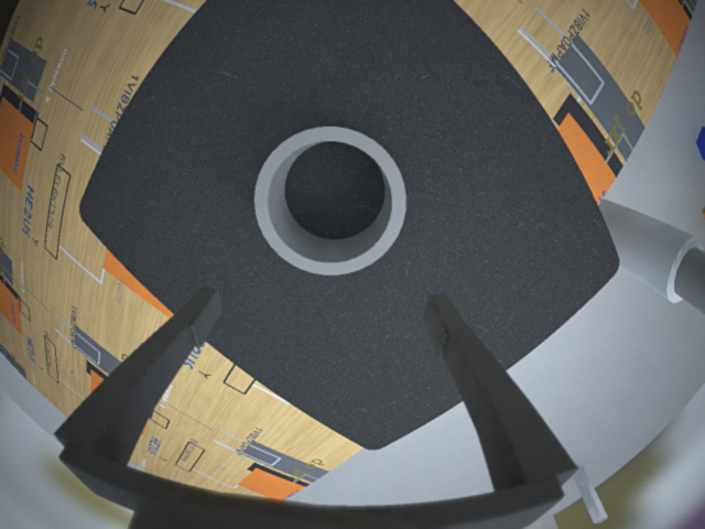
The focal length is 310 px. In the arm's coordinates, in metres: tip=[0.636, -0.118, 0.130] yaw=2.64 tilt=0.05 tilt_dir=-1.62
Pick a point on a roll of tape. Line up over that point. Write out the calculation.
Roll of tape: pixel (311, 245)
Where the gripper would land: (337, 222)
Error right in the image: about -0.017 m
Error up in the image: about -0.011 m
Image right, in the arm's axes = (cos(yaw), sin(yaw)) = (cos(2.64), sin(2.64)) = (-0.877, 0.481)
Image up, in the arm's axes = (-sin(yaw), cos(yaw)) = (-0.481, -0.877)
Move = error right * image right + error up * image up = -0.017 * (-0.877, 0.481) + (-0.011) * (-0.481, -0.877) = (0.020, 0.001) m
New position = tip + move = (0.636, -0.118) + (0.020, 0.001) = (0.656, -0.117) m
Distance to move = sqrt(0.020^2 + 0.001^2) = 0.02002 m
Lined up before moving (within 0.02 m)? 0.02002 >= 0.02, so no
